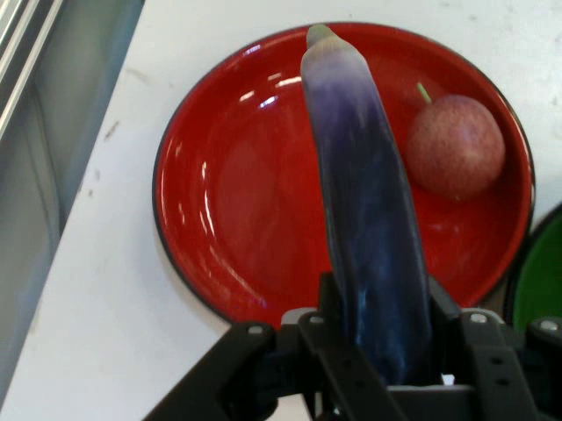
Input: which direction does the red plate located at (239, 214) need to be dragged to reach the long purple eggplant, right or left?
a. left
b. right
Output: b
Input: For the speckled fruit located at (455, 148) to reach the location of the long purple eggplant located at (373, 234), what distances along the camera's left/right, up/down and forward/back are needed?
a. 7.6 cm right, then 4.4 cm down, then 16.4 cm back
b. 7.6 cm left, then 4.4 cm down, then 16.4 cm back
c. 7.6 cm left, then 4.4 cm up, then 16.4 cm back
d. 7.6 cm right, then 4.4 cm up, then 16.4 cm back
Output: b
Input: Does the speckled fruit located at (455, 148) measure less than 11 cm in width?
a. Yes
b. No
Output: a
Input: In the image, to move the speckled fruit located at (455, 148) to the red plate located at (239, 214), is the direction down or up?
a. up
b. down
Output: b
Input: To be at the long purple eggplant, must the red plate located at (239, 214) go farther from the camera or closer to it?
a. closer
b. farther
Output: a
